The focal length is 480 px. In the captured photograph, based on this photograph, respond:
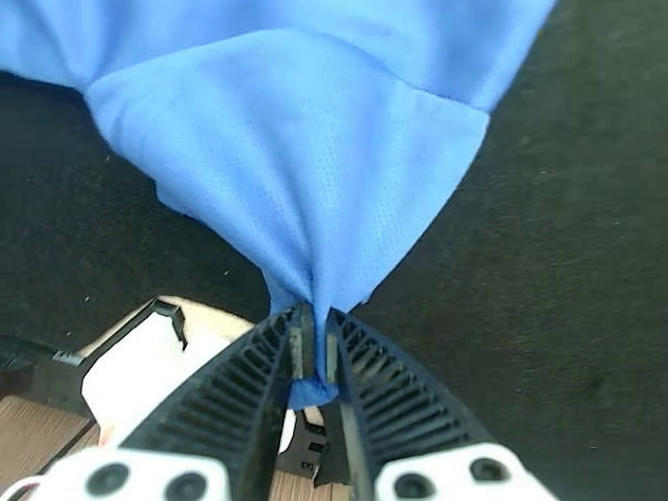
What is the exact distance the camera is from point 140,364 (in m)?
0.252

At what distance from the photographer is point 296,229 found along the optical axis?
141mm

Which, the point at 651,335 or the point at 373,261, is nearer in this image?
the point at 373,261

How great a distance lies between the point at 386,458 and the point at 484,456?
16 millimetres

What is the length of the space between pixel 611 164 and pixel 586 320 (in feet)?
0.256

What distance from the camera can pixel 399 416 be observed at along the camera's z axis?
0.091 m

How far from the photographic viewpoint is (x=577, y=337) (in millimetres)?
240

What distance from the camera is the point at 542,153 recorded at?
20.1 cm

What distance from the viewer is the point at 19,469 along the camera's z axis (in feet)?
0.974

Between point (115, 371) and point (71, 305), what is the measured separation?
0.042 m

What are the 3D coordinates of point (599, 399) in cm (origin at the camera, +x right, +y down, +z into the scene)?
(14.0, 7.8, 25.7)

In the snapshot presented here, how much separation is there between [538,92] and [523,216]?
0.172 feet

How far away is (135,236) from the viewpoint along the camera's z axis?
223 mm

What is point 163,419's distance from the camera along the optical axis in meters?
0.088

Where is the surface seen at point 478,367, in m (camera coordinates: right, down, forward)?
(0.074, 0.060, 0.250)

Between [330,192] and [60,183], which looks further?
[60,183]

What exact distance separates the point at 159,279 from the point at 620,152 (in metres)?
0.214

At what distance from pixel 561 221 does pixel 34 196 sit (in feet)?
0.767

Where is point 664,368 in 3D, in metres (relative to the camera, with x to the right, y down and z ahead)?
(0.169, 0.060, 0.247)

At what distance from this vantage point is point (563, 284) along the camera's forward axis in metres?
0.227
